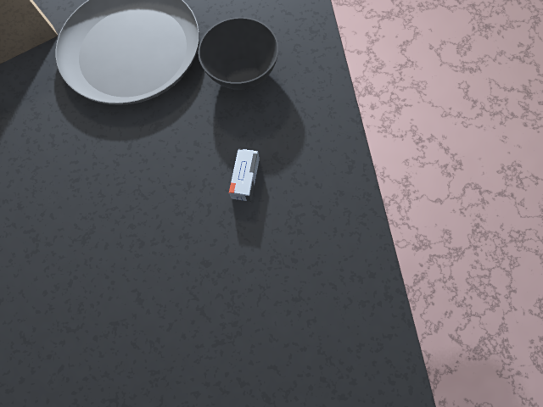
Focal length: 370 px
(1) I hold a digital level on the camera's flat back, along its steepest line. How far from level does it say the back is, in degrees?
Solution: about 18°
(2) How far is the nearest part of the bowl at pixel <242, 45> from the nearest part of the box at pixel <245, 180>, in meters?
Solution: about 0.074 m
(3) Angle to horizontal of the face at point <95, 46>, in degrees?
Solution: about 0°
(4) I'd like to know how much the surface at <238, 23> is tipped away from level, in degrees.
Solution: about 78°
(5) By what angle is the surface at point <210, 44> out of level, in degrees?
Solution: about 67°
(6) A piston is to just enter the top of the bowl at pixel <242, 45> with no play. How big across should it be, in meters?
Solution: about 0.093 m
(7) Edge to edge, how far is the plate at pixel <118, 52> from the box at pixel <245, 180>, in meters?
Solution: about 0.125 m
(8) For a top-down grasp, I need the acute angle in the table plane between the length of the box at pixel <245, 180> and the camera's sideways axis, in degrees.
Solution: about 80°
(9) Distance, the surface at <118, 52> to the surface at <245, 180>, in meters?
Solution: about 0.265 m
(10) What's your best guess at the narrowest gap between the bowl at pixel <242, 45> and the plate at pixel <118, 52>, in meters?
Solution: about 0.019 m
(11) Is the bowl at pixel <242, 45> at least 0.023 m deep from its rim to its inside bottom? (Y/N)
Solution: Y
